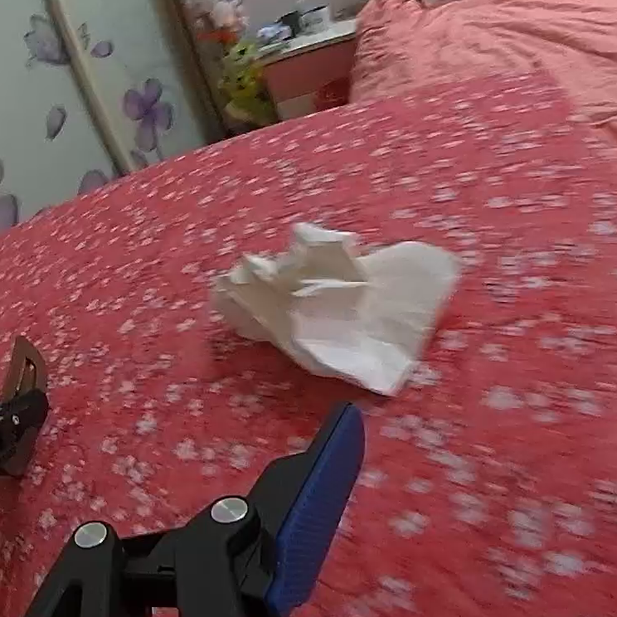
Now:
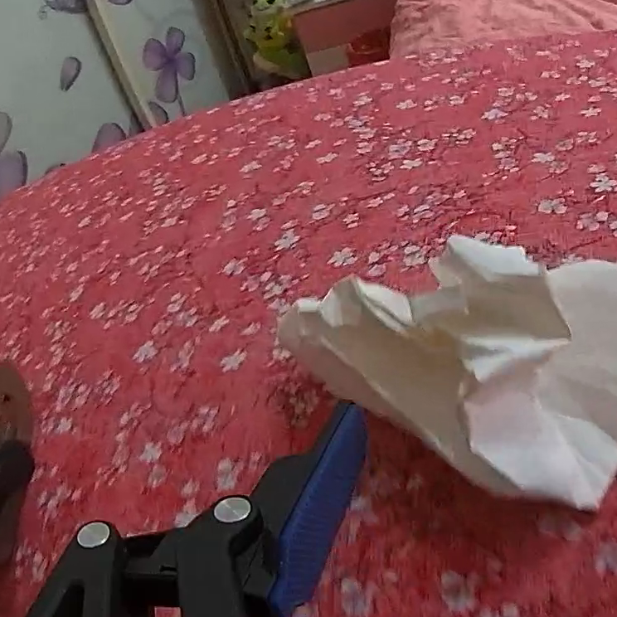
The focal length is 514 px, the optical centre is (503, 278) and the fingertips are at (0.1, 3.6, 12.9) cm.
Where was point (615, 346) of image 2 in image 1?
[413, 295]
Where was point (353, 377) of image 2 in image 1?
[246, 315]
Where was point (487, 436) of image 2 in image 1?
[309, 336]
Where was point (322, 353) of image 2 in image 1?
[230, 303]
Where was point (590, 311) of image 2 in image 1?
[398, 273]
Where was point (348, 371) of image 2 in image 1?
[244, 311]
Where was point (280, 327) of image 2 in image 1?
[213, 298]
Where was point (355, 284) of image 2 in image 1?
[247, 257]
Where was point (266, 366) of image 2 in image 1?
[206, 326]
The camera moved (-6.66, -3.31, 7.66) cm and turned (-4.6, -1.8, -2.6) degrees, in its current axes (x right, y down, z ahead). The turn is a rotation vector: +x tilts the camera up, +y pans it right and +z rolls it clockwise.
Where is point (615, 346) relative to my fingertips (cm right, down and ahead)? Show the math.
In image 1: (413, 295)
Lens distortion: small
Without the rotation = (413, 295) rotated by (4.6, 1.8, 2.6) degrees = (430, 250)
Disparity in x = 430 − 615 = -185 px
Pixels from centre = 430 − 503 = -73 px
Depth = (focal length × move right − pixels from centre × move ahead) / disparity = (514 × (-6.66) − (-73) × 7.66) / (-185) = (-3423.24 − (-559.18)) / (-185) = -2864.06 / (-185) = 15.5 cm
Right of the camera = (x − centre x) × depth / focal length = (615 − 503) × 15.5 / 514 = 3.4 cm
Down from the camera = (y − centre y) × depth / focal length = (346 − 278) × 15.5 / 514 = 2.1 cm
From the fingertips = (right, down, depth) − fingertips = (3.4, 2.1, 15.5) − (0.1, 3.6, 12.9) = (3.3, -1.5, 2.6) cm
Between the fingers? no
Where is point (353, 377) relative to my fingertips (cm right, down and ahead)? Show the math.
In image 1: (246, 315)
Lens distortion: large, but it has little effect on this depth
Without the rotation = (246, 315) rotated by (4.6, 1.8, 2.6) degrees = (266, 262)
Disparity in y = 262 − 377 = -115 px
Pixels from centre = 262 − 278 = -16 px
Depth = (focal length × move down − pixels from centre × move ahead) / disparity = (514 × (-3.31) − (-16) × 7.66) / (-115) = (-1701.34 − (-122.56)) / (-115) = -1578.78 / (-115) = 13.7 cm
Right of the camera ≈ -4.2 cm
Down from the camera ≈ 2.8 cm
From the fingertips = (right, down, depth) − fingertips = (-4.2, 2.8, 13.7) − (0.1, 3.6, 12.9) = (-4.3, -0.8, 0.8) cm
Between the fingers? maybe
